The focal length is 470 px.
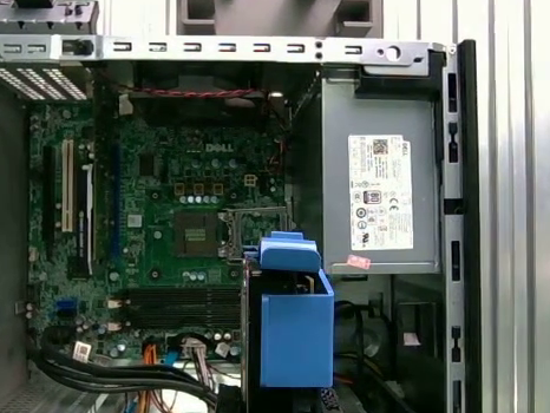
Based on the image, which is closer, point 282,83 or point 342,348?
point 282,83

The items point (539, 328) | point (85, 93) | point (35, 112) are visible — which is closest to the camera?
point (85, 93)

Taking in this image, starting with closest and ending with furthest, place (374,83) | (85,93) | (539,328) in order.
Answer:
(374,83)
(85,93)
(539,328)

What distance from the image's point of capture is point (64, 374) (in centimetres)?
36.1

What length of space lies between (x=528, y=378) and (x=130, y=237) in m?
0.429

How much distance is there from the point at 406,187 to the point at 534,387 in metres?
0.317

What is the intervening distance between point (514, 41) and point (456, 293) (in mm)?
328

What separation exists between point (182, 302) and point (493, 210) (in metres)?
0.330

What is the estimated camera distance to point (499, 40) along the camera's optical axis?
50.1 centimetres

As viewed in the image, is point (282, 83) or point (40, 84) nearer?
point (282, 83)

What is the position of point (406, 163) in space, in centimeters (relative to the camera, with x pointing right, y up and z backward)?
(8.9, 2.9, -32.2)

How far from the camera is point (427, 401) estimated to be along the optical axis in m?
0.338

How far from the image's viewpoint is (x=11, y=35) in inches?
11.17

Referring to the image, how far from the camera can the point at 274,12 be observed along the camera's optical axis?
473 mm

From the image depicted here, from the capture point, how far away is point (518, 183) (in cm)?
49.6

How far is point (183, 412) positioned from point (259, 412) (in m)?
0.359

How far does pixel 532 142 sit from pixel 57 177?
1.580ft

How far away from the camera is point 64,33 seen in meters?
0.328

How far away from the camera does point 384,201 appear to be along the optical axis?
0.319 metres

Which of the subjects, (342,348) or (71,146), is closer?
(71,146)

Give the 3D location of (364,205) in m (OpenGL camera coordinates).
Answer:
(0.059, 0.000, -0.317)

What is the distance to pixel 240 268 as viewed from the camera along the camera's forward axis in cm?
44.5

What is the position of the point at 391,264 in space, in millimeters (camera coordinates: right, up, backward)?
(78, -39, -317)
